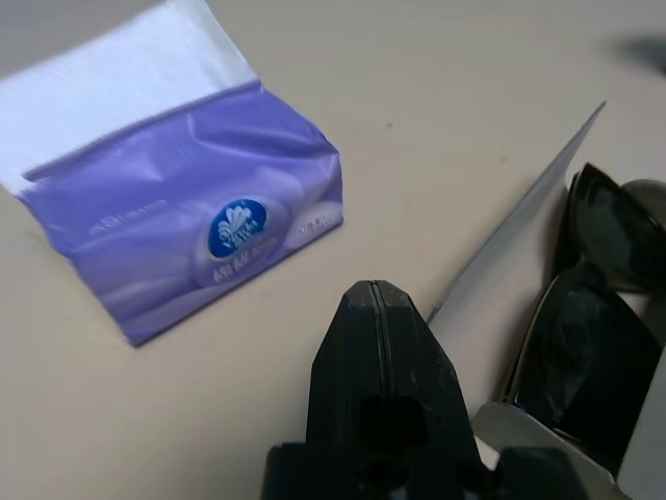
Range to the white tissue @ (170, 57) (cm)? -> 17.2 cm
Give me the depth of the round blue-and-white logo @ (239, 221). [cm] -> 16.3 cm
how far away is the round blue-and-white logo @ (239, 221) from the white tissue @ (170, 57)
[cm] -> 7.8 cm
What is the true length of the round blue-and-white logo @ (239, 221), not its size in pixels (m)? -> 0.027 m
